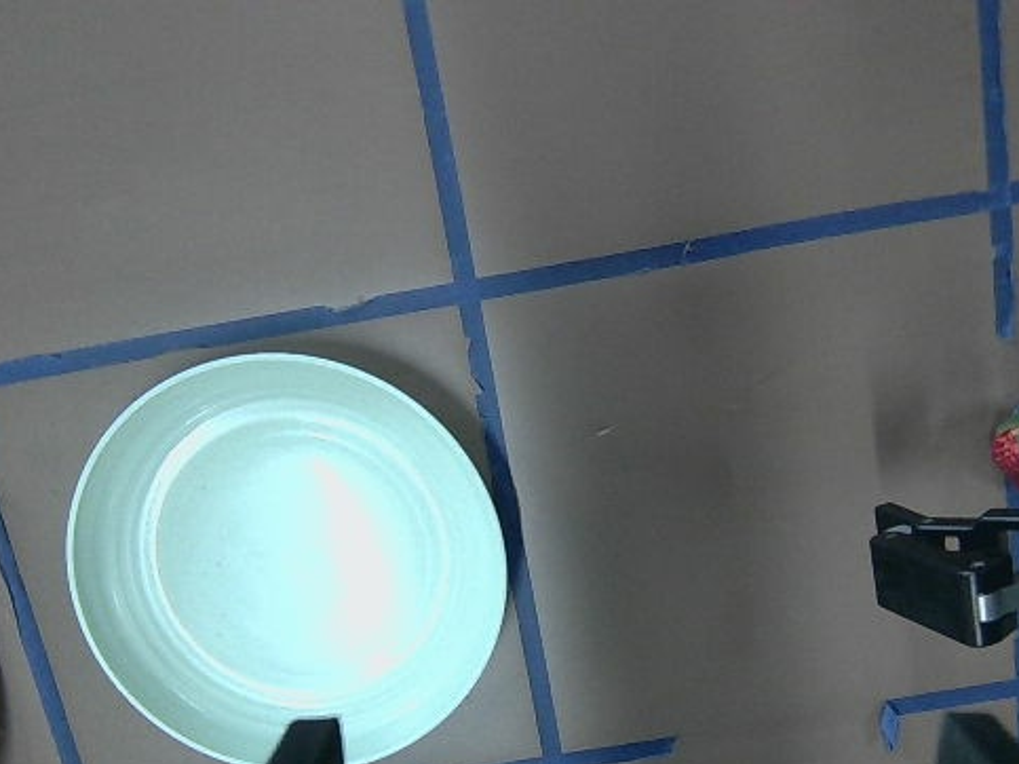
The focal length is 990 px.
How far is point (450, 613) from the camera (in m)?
0.464
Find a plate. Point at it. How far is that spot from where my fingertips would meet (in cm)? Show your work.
Where the fingertips would meet: at (638, 741), depth ≈ 15.9 cm
Plate: at (287, 558), depth ≈ 46.3 cm
Forward = object depth - fingertip depth = 46.3 - 15.9 = 30.4 cm
Right of the fingertips ≈ -14.3 cm
Down from the fingertips ≈ -1.2 cm
Distance = sqrt(forward^2 + right^2 + down^2) = sqrt(30.4^2 + (-14.3)^2 + (-1.2)^2) = 33.6 cm
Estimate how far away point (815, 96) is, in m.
0.420
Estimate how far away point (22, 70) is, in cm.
41.2
